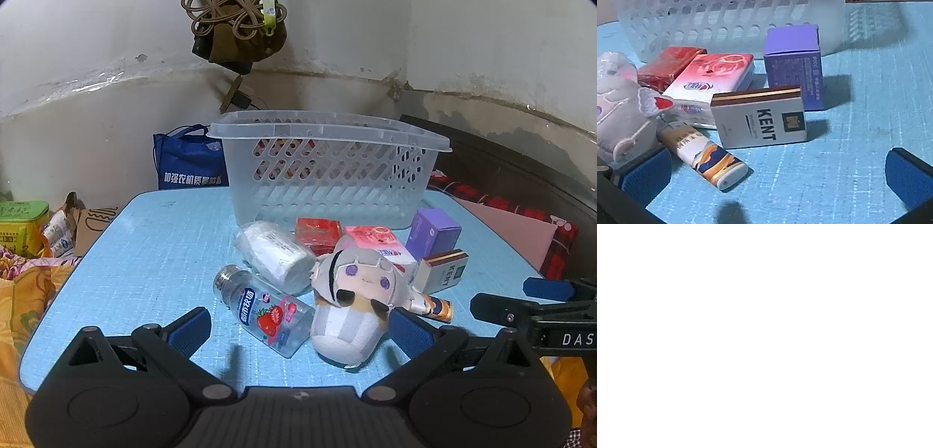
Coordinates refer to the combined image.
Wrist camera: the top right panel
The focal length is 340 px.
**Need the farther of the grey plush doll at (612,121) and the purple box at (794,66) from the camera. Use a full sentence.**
Of the grey plush doll at (612,121) and the purple box at (794,66), the more remote from the camera is the purple box.

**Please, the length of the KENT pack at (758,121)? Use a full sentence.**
The maximum extent of the KENT pack at (758,121) is roughly 0.055 meters.

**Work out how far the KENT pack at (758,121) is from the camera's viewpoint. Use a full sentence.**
The KENT pack at (758,121) is at a depth of 0.204 meters.

